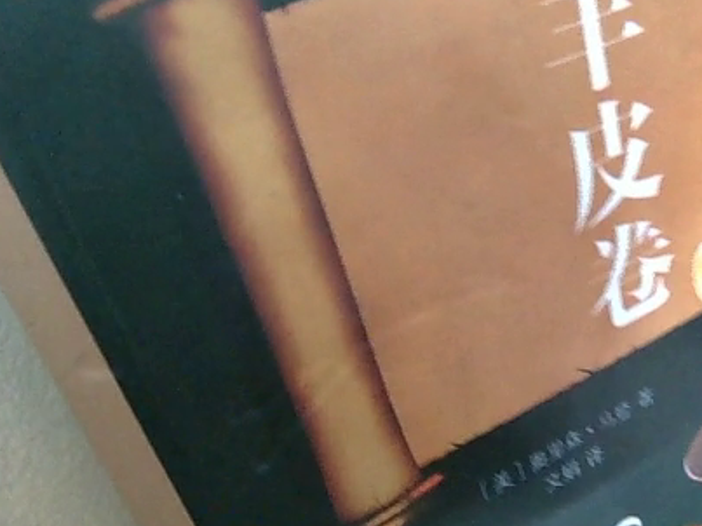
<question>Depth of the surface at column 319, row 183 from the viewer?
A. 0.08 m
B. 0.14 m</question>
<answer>A</answer>
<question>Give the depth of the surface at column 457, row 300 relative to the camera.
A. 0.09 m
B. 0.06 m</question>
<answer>A</answer>
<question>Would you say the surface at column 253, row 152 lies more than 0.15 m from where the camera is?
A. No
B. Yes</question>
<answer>A</answer>
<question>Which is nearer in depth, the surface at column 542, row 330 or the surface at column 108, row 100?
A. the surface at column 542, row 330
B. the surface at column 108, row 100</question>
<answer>B</answer>
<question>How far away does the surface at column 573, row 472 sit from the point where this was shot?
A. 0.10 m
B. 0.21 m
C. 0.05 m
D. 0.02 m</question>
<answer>A</answer>
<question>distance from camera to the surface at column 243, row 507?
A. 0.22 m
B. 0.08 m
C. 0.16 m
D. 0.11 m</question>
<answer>B</answer>
